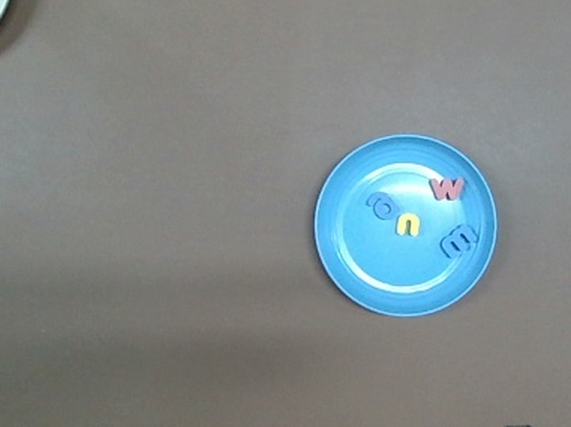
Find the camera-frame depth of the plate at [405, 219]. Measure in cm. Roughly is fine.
The plate at [405, 219] sits about 65 centimeters away.
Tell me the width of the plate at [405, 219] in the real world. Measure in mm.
Approximately 198 millimeters.
